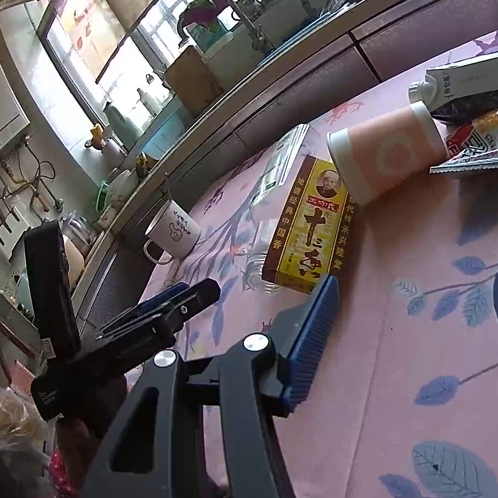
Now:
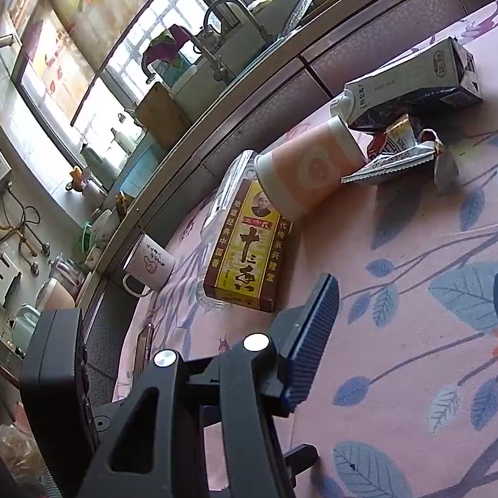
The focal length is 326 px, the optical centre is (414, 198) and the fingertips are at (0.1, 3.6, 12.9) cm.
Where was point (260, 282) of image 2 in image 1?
[326, 269]
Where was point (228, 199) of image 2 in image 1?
[286, 175]
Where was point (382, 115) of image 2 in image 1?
[468, 107]
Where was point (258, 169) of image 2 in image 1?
[332, 147]
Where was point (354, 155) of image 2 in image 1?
[438, 145]
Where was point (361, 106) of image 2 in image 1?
[445, 94]
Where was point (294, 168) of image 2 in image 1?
[372, 151]
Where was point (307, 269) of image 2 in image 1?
[376, 259]
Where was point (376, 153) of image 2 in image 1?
[458, 146]
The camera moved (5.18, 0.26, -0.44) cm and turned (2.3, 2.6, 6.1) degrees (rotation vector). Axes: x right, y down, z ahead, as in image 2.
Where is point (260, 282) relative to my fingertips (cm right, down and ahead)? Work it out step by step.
Same point in image 1: (326, 269)
Lens distortion: too large to triangulate
Depth by eye ≈ 22.6 cm
Right of the camera ≈ -12.0 cm
Down from the camera ≈ 6.5 cm
From the fingertips = (right, down, depth) - fingertips = (-12.0, 6.5, 22.6) - (0.1, 3.6, 12.9) = (-12.1, 2.9, 9.7) cm
Would the fingertips close on that exact spot? no
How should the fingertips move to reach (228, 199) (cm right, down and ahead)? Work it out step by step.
Same point in image 1: (286, 175)
Lens distortion: too large to triangulate
Depth by eye ≈ 29.0 cm
Right of the camera ≈ -18.7 cm
Down from the camera ≈ 0.1 cm
From the fingertips = (right, down, depth) - fingertips = (-18.7, 0.1, 29.0) - (0.1, 3.6, 12.9) = (-18.8, -3.5, 16.1) cm
Would the fingertips close on that exact spot? no
